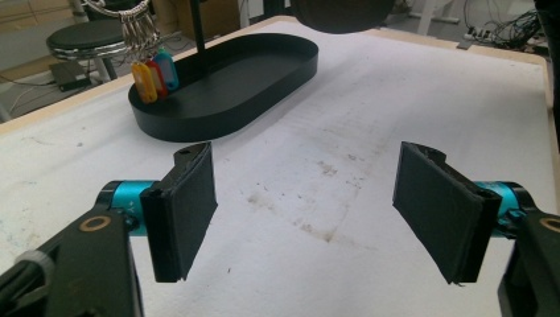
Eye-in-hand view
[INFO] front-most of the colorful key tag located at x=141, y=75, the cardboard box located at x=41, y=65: the colorful key tag
